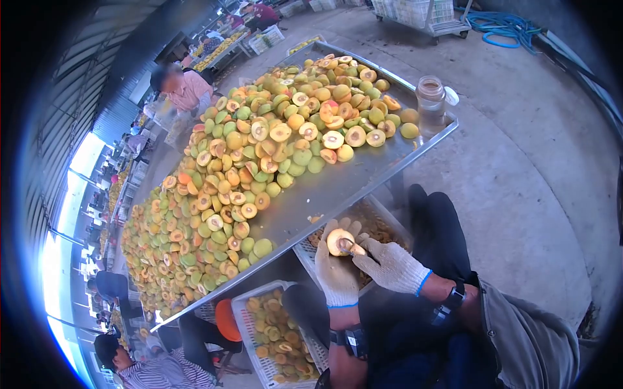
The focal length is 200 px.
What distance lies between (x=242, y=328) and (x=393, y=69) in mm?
2041

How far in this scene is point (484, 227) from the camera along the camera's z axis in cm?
77.2

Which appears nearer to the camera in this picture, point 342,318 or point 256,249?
point 342,318

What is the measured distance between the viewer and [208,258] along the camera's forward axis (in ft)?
2.161

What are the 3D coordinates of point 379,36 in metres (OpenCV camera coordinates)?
(0.527, -1.756, 1.551)

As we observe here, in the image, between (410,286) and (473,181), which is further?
(473,181)

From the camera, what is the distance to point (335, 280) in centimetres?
35.9

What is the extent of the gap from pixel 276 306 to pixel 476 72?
2.081 metres

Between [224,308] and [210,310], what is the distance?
0.176 metres

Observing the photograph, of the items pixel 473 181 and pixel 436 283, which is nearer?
pixel 436 283

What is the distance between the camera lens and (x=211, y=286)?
64.0 centimetres

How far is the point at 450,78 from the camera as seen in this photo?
3.615 feet

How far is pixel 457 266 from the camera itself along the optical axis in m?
0.371

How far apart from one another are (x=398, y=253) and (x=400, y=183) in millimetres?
607

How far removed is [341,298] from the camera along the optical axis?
35.6cm

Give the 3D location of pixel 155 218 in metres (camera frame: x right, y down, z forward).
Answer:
(-0.850, 0.089, 0.697)

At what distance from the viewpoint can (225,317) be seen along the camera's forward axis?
0.970 m

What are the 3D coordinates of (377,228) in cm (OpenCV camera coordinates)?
(21.4, 12.7, 87.0)

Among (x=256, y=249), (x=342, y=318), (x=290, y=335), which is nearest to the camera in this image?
(x=342, y=318)

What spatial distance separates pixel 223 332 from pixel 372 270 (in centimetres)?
111.8

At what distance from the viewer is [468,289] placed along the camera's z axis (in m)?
0.281

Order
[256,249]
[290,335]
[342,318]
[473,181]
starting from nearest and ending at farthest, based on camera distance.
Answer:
[342,318] → [256,249] → [290,335] → [473,181]

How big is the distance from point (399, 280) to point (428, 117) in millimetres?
442
